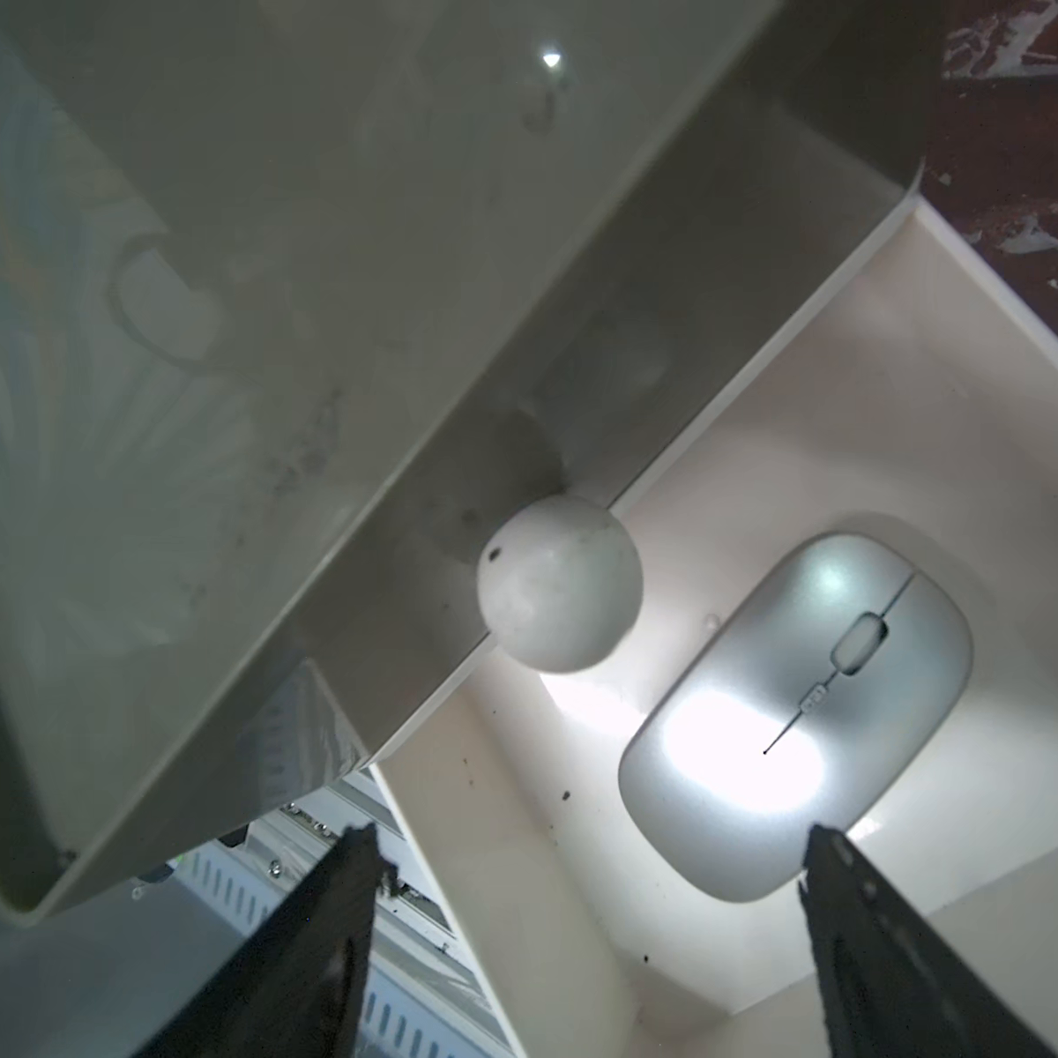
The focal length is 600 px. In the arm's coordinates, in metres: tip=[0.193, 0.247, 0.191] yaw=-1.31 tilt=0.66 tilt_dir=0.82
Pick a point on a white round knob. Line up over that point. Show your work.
White round knob: at (559, 583)
Going straight down, the gripper lands at: (709, 724)
Offset right in the picture ≈ -0.001 m
Offset up in the picture ≈ 0.042 m
Picture right, in the arm's axes = (cos(yaw), sin(yaw)) = (cos(-1.31), sin(-1.31)) = (0.258, -0.966)
Picture up, in the arm's axes = (-sin(yaw), cos(yaw)) = (0.966, 0.258)
Move = offset right * picture right + offset up * picture up = -0.001 * (0.258, -0.966) + 0.042 * (0.966, 0.258) = (0.040, 0.012) m
Goal = tip + move = (0.193, 0.247) + (0.040, 0.012) = (0.233, 0.259) m
Length of the move = sqrt(0.040^2 + 0.012^2) = 0.042 m
Lined up before moving (within 0.02 m)? 0.042 >= 0.02, so no
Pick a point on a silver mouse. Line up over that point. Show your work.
Silver mouse: at (799, 715)
Going straight down, the gripper lands at: (709, 724)
Offset right in the picture ≈ 0.026 m
Offset up in the picture ≈ 0.005 m
Picture right, in the arm's axes = (cos(yaw), sin(yaw)) = (cos(-1.31), sin(-1.31)) = (0.258, -0.966)
Picture up, in the arm's axes = (-sin(yaw), cos(yaw)) = (0.966, 0.258)
Move = offset right * picture right + offset up * picture up = 0.026 * (0.258, -0.966) + 0.005 * (0.966, 0.258) = (0.012, -0.024) m
Goal = tip + move = (0.193, 0.247) + (0.012, -0.024) = (0.205, 0.223) m
Length of the move = sqrt(0.012^2 + (-0.024)^2) = 0.027 m
Lined up before moving (within 0.02 m)? 0.027 >= 0.02, so no
